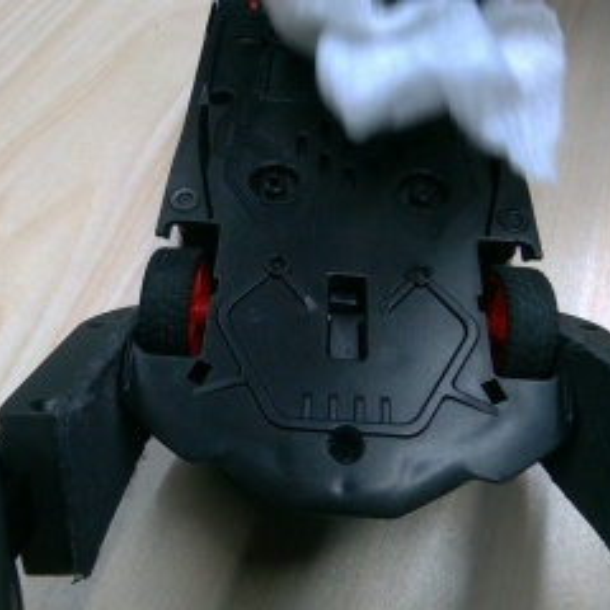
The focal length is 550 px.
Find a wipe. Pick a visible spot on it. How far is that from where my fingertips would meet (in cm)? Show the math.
Where the fingertips would meet: at (331, 341), depth ≈ 11.4 cm
Wipe: at (418, 57), depth ≈ 7.7 cm
Ahead = object depth - fingertip depth = 7.7 - 11.4 = -3.7 cm
Right of the fingertips ≈ 0.9 cm
Down from the fingertips ≈ -4.2 cm
Total distance = √(ahead² + right² + down²) = √((-3.7)² + 0.9² + (-4.2)²) = 5.7 cm
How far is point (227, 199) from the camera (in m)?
0.09
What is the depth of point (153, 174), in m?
0.15
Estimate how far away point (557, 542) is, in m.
0.10
